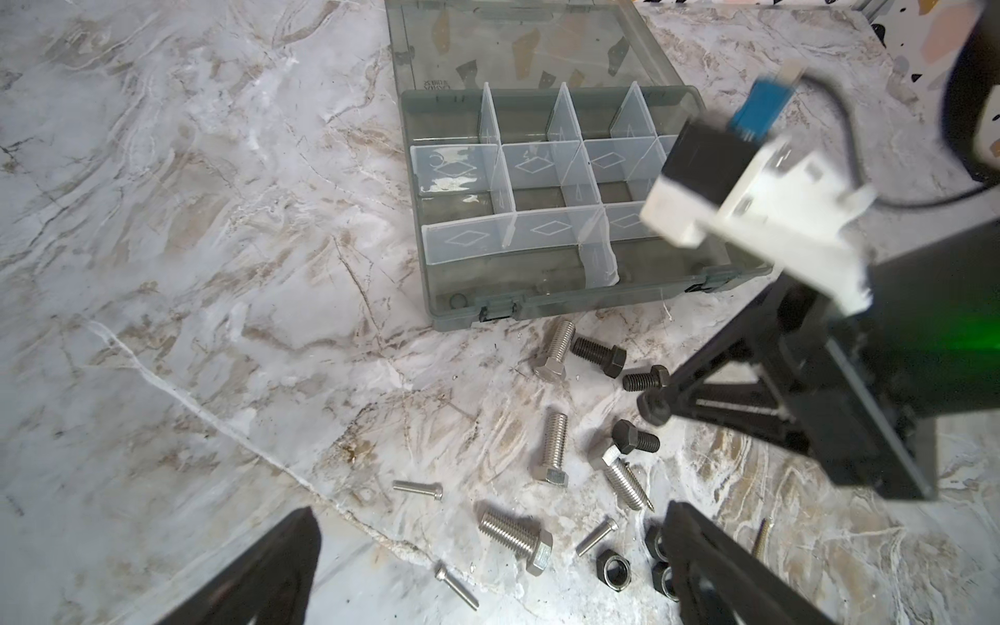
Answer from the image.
The black bolt at (605, 357), relative to the gripper: left side or right side? Reply in plain English.

The answer is right.

Determine, in the wrist camera frame, whether the TCP must shift up or down to point straight at the silver bolt at (442, 576). Reply in plain English.

Camera frame says down.

Report the distance the black bolt at (605, 357) lies ahead of the fingertips along the gripper's heading. Reply in plain English.

7.4 inches from the fingertips.

What is the distance between the camera and the silver bolt at (442, 576)? Reply in plain English.

About 9.4 inches from the camera.

In this picture, the silver bolt at (442, 576) is left of the gripper or right? Reply in plain English.

Should be left.

